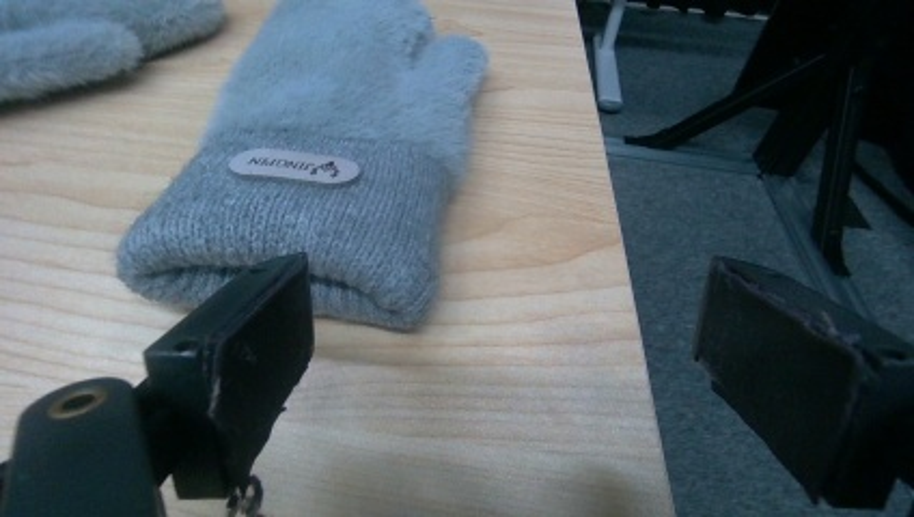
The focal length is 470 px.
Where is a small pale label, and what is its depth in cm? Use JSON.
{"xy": [294, 166], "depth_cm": 13.6}
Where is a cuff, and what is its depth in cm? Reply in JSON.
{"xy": [302, 227], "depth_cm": 12.3}
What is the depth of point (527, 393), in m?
0.129
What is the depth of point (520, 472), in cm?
11.5
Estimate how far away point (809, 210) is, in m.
1.169
